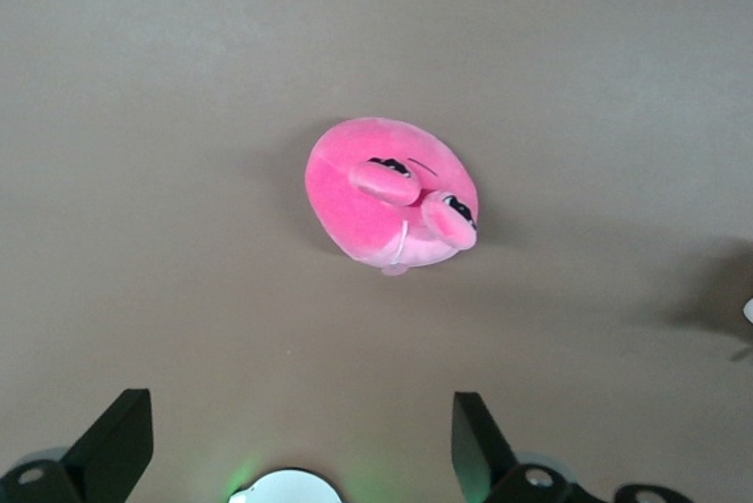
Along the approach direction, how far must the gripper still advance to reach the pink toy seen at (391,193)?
About 27.2 cm.
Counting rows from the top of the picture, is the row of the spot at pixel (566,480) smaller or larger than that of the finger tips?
Larger.
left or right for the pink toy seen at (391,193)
Right.
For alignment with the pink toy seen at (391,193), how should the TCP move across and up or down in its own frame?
Right by 5.7 cm and up by 7.0 cm.
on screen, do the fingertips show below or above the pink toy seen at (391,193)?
Below.
